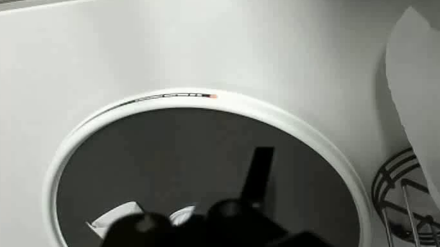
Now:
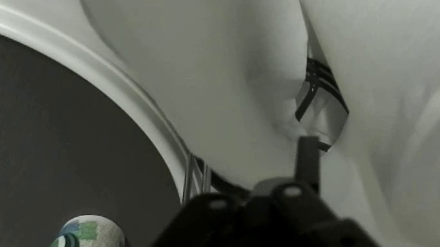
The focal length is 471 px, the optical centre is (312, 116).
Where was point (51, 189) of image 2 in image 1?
[277, 219]
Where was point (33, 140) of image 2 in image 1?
[276, 188]
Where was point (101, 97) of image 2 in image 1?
[326, 166]
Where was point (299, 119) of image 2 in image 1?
out of view
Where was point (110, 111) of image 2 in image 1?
[329, 175]
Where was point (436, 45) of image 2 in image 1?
out of view
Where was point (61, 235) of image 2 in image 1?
out of view
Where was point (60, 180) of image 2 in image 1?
[285, 214]
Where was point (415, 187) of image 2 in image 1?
out of view
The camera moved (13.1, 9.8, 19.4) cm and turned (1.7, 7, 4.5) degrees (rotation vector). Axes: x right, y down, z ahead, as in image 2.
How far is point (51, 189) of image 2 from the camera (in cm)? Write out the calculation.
In image 1: (277, 219)
Lens distortion: small
Without the rotation = (277, 219) rotated by (-1.7, -7, -4.5) degrees = (227, 240)
Disparity in x = 227 − 51 = 176 px
Pixels from centre = 227 − 312 = -85 px
Depth = (focal length × move right − pixels from centre × move ahead) / disparity = (471 × 13.1 − (-85) × 19.4) / 176 = (6170.1 − (-1649)) / 176 = 7819.1 / 176 = 44.4 cm
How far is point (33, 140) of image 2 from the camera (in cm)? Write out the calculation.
In image 1: (276, 188)
Lens distortion: small
Without the rotation = (276, 188) rotated by (-1.7, -7, -4.5) degrees = (223, 209)
Disparity in x = 223 − 33 = 190 px
Pixels from centre = 223 − 312 = -89 px
Depth = (focal length × move right − pixels from centre × move ahead) / disparity = (471 × 13.1 − (-89) × 19.4) / 190 = (6170.1 − (-1726.6)) / 190 = 7896.7 / 190 = 41.6 cm
